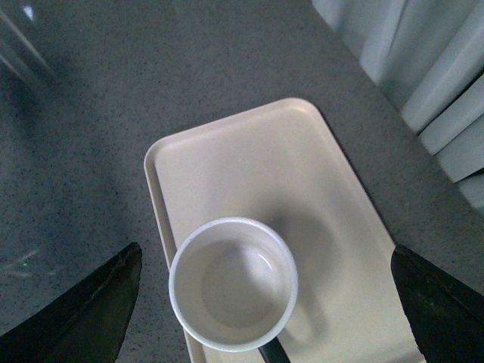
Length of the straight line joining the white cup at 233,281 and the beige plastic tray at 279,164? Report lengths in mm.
about 142 mm

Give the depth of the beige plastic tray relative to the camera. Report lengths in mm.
about 353 mm

